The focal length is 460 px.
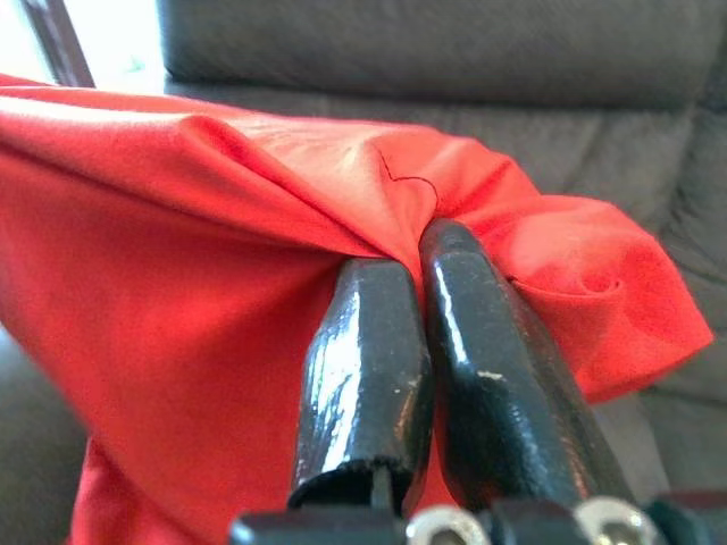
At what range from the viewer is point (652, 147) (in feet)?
1.62

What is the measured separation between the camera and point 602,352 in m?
0.08

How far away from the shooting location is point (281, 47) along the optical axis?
1.766 ft

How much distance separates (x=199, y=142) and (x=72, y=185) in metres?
0.04

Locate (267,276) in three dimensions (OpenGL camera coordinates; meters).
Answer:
(-0.018, -0.002, -0.087)

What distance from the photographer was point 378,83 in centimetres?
52.8

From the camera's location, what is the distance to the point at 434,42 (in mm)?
485

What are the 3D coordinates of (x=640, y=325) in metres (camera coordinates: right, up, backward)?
(0.051, -0.011, -0.084)

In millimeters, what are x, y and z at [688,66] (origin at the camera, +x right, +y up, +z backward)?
(322, 198, -455)

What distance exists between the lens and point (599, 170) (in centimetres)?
50.6

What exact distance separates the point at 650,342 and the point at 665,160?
0.51 metres

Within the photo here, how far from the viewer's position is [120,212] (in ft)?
0.30

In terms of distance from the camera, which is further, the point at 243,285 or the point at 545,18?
the point at 545,18

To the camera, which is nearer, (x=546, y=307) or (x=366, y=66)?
(x=546, y=307)

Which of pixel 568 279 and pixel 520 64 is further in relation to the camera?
pixel 520 64

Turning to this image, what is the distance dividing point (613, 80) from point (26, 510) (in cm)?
64.8

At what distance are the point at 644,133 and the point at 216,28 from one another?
50.4 cm

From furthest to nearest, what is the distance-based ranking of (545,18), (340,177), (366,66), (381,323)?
1. (366,66)
2. (545,18)
3. (340,177)
4. (381,323)

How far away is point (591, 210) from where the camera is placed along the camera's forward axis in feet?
0.32

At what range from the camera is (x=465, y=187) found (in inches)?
4.36

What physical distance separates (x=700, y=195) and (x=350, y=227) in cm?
55.8

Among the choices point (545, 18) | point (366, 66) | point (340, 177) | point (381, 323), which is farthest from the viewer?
point (366, 66)

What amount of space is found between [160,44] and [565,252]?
2.227 feet
